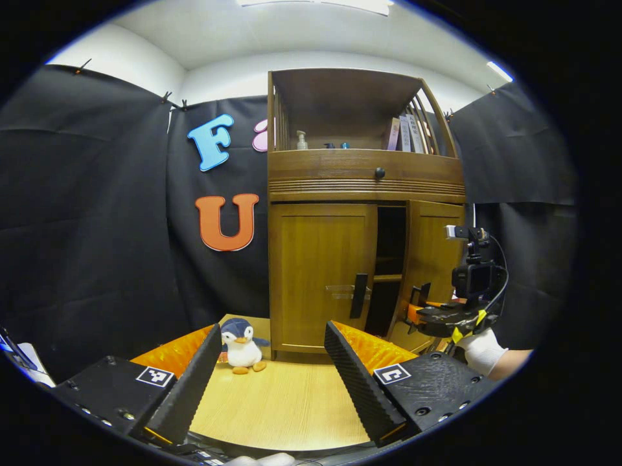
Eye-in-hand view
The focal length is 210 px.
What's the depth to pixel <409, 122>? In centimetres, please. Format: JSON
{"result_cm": 65.2}

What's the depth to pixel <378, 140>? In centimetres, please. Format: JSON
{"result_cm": 82.1}

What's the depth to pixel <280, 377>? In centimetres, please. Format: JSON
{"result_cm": 50.0}

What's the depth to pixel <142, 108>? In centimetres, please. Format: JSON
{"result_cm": 53.4}

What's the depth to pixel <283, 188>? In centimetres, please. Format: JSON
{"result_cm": 48.6}

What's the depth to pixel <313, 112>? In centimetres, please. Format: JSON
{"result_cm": 80.6}

